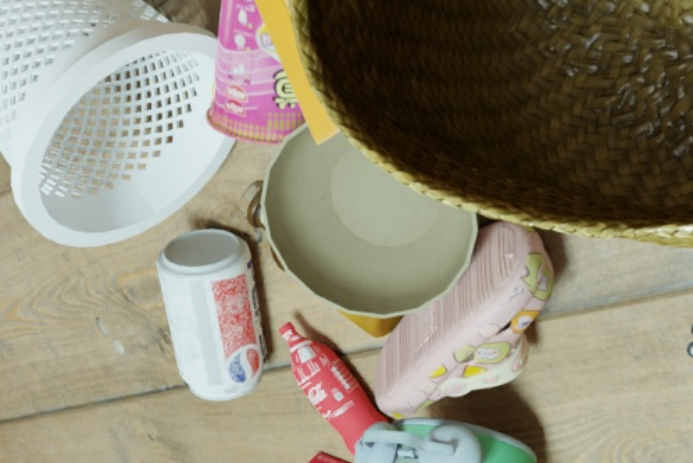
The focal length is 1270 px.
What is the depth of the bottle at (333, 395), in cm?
108.7
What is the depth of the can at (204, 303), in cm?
110.4
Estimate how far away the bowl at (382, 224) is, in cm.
88.8
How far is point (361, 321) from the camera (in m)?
0.95
